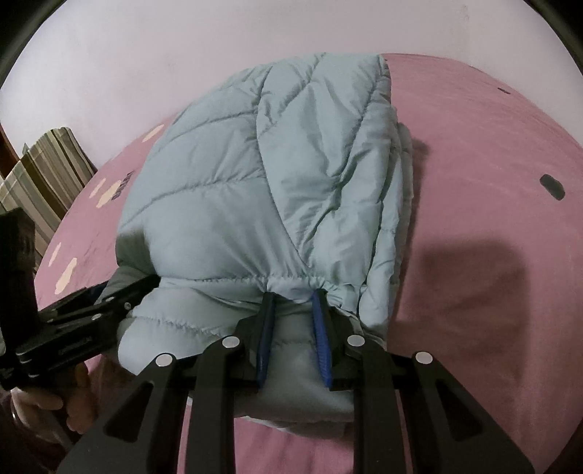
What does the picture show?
A crumpled, pale grey-blue cloth item lies on a pink fabric surface, with black gripper parts in front and something striped at the left.
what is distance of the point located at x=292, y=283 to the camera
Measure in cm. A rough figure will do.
12
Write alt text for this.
A black gripper reaches over a pale grey-blue piece of fabric on a pink surface.
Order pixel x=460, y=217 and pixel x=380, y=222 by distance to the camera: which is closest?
pixel x=380, y=222
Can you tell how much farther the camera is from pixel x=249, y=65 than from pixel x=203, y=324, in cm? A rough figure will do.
45
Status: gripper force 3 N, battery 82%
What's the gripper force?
3 N
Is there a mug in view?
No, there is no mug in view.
